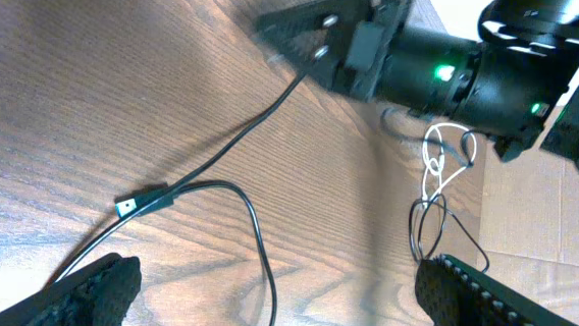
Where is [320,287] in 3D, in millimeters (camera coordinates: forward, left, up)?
(393, -36, -147)

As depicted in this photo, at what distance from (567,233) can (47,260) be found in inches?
40.20

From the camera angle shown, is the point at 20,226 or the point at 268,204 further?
the point at 268,204

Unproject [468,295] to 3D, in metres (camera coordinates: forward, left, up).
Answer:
(0.078, -0.041, -0.031)

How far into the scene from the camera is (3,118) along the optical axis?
0.176m

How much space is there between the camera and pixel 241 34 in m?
0.297

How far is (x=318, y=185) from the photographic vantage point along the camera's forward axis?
38.6cm

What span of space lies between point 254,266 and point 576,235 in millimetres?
860

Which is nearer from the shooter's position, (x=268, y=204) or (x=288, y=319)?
(x=268, y=204)

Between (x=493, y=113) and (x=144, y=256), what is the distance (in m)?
0.257

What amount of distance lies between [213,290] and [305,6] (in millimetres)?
238

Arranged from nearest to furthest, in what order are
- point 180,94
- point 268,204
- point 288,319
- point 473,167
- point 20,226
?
point 20,226 < point 180,94 < point 268,204 < point 288,319 < point 473,167

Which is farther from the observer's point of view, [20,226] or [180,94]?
[180,94]

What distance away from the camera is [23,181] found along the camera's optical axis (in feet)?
0.603

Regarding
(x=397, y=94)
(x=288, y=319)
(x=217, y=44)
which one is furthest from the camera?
(x=288, y=319)

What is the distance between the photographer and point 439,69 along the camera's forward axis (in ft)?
0.694

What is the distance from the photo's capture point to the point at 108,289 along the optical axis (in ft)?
0.276

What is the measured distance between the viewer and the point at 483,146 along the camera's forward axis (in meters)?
0.952

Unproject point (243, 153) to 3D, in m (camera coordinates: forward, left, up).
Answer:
(0.303, 0.043, 0.009)

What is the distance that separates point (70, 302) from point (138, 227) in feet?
0.577

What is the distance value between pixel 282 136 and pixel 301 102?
0.157ft

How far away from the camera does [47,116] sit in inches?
7.51

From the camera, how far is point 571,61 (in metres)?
0.198
